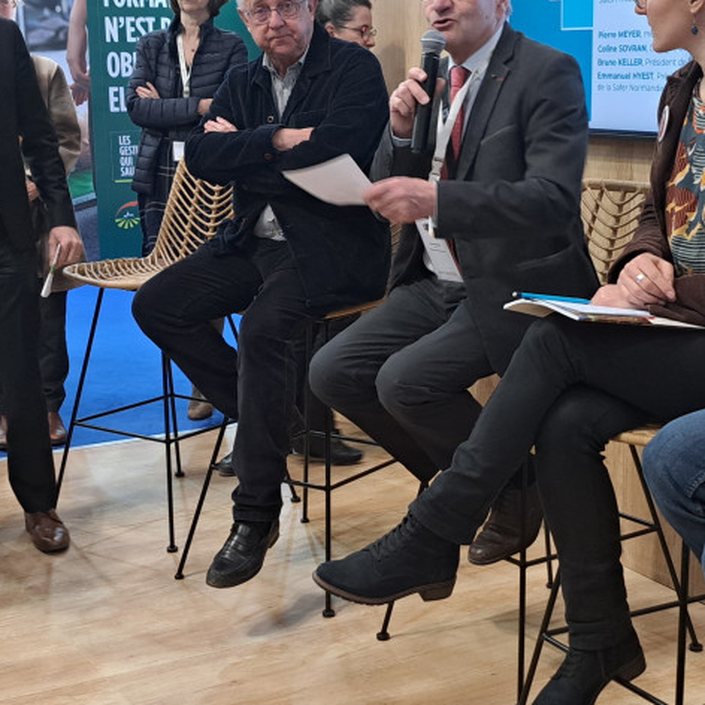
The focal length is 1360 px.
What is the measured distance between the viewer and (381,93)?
3444 mm

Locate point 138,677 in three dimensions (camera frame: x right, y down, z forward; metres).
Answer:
(-0.47, 0.72, 2.99)

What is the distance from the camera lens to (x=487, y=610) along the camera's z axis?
3.37m

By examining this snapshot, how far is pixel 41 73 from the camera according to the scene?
513cm

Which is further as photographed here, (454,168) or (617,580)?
(454,168)

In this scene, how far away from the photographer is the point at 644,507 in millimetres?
3580

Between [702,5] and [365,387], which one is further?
[365,387]

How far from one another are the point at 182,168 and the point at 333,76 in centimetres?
90

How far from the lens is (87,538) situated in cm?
393

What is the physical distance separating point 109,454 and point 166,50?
161 centimetres

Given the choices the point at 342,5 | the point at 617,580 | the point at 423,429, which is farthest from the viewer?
the point at 342,5

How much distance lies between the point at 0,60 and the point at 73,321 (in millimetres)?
3871

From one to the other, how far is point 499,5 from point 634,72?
63 cm

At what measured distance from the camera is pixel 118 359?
637 centimetres

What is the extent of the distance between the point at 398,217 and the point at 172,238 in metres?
1.60

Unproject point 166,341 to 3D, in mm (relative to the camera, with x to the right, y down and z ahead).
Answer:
(-501, -30, 3669)

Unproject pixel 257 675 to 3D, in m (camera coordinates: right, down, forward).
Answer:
(-0.21, 0.71, 2.99)

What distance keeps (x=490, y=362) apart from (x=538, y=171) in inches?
16.3

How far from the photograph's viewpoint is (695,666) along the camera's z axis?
9.90 ft

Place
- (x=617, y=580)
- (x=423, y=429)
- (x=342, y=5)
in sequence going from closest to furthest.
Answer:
(x=617, y=580)
(x=423, y=429)
(x=342, y=5)

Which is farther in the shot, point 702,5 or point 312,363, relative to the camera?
point 312,363

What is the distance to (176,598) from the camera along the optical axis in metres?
3.47

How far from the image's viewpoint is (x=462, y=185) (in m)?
2.70
